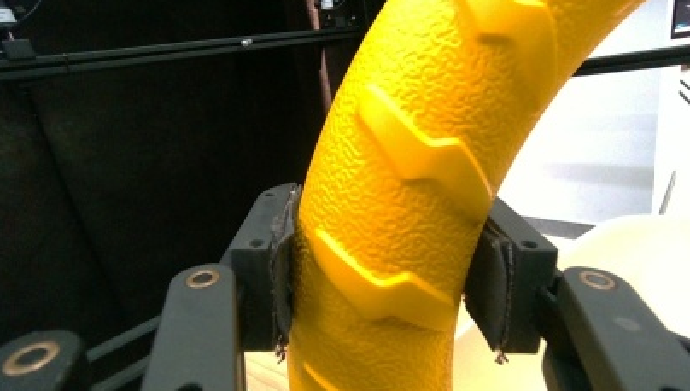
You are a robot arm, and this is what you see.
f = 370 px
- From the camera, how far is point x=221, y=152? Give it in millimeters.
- 1148 mm
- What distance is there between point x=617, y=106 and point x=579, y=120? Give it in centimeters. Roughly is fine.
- 14 cm
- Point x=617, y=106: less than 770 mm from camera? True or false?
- false
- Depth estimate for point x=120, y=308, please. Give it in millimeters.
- 1033 mm
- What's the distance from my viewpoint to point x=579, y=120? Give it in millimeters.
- 1518 mm
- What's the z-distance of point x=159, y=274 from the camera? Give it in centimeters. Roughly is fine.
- 109 cm
